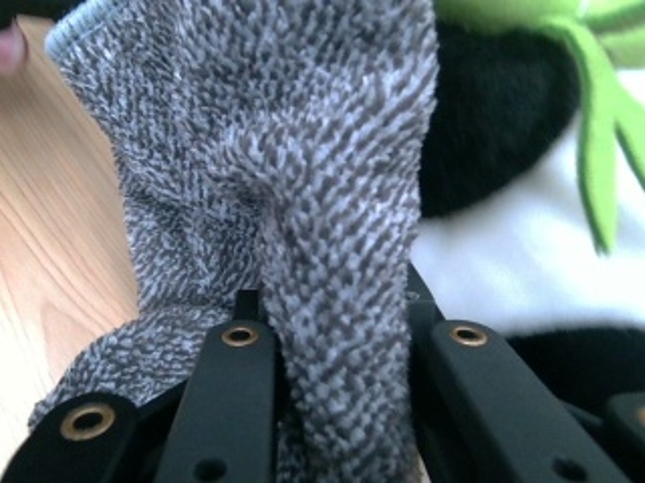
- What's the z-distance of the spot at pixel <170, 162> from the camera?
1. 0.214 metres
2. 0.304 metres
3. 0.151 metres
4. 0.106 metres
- 4
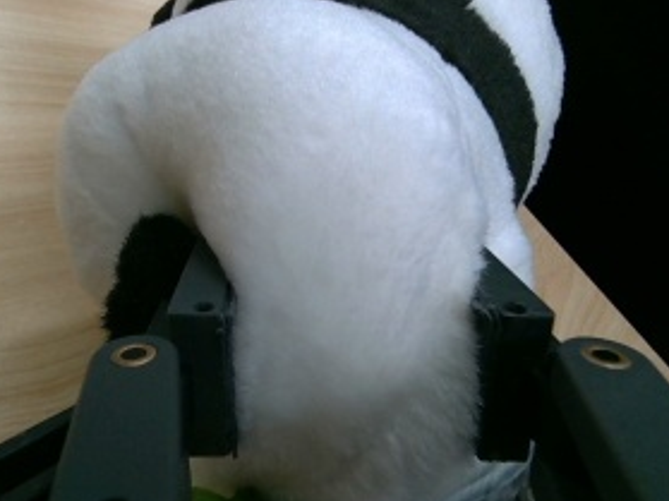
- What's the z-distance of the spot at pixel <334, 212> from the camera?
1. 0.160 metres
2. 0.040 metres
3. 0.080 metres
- 3
